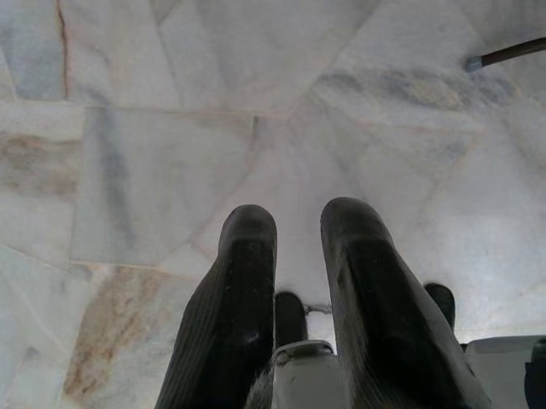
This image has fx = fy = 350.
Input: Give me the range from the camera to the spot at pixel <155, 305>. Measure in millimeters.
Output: About 658 mm
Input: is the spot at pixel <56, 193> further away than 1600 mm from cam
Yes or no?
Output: No
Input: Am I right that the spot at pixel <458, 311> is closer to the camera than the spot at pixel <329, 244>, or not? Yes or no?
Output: No
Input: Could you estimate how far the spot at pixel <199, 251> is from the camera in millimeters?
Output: About 664 mm
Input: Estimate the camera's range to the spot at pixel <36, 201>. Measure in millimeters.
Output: About 682 mm
